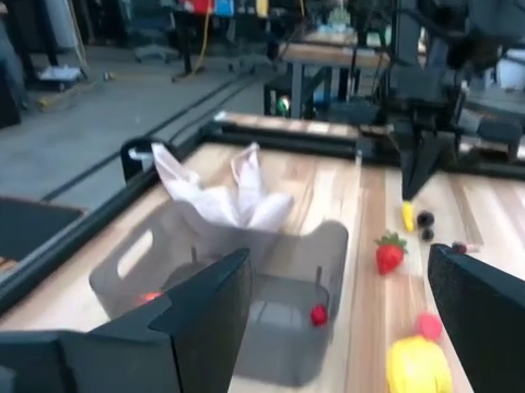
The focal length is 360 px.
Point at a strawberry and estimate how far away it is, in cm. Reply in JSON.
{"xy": [392, 251], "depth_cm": 40.7}
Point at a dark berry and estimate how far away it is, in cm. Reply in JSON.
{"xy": [426, 217], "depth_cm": 49.1}
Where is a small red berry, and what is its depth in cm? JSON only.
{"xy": [318, 312], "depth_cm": 33.1}
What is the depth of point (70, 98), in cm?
342.2
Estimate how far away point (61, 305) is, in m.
0.346
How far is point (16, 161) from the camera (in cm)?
232.6
